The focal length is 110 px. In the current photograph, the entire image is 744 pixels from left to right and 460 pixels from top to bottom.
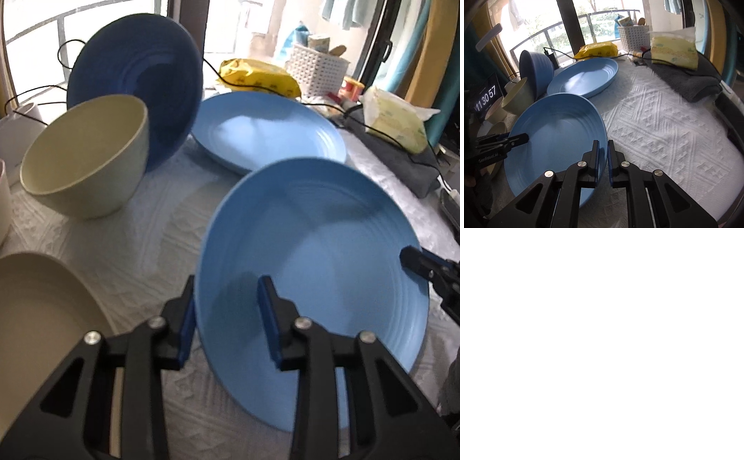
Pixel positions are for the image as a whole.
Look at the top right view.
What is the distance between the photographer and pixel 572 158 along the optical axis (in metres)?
0.135

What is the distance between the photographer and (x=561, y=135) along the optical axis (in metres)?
0.161

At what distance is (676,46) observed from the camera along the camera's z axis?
16.0 centimetres

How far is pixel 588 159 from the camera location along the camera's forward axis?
89mm

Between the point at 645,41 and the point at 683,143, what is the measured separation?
35.5 centimetres

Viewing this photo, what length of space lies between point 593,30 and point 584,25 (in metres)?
0.204

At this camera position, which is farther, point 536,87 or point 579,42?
point 579,42

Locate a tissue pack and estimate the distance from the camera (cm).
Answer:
(673, 51), 16.9 cm

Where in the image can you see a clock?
(486, 99)

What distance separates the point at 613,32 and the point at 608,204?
217.9 centimetres

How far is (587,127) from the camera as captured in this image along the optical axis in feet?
0.499

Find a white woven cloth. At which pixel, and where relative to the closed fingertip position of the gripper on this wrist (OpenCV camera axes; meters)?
[665,122], offset (0.094, -0.024, 0.014)

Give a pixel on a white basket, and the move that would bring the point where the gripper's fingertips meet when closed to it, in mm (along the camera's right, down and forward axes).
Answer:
(634, 36), offset (108, -303, 152)

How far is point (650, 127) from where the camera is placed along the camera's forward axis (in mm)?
146

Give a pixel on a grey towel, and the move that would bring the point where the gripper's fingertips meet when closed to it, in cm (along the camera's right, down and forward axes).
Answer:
(690, 82), offset (16.9, -9.9, 2.2)

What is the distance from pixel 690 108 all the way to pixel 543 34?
2.078 m

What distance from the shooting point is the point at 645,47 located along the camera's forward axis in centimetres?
29.6

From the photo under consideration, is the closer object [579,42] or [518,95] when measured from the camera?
[518,95]

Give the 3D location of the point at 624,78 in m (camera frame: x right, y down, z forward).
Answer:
(0.053, -0.086, 0.245)

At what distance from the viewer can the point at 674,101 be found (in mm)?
164

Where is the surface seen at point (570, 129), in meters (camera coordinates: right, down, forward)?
(-0.049, 0.022, 0.163)
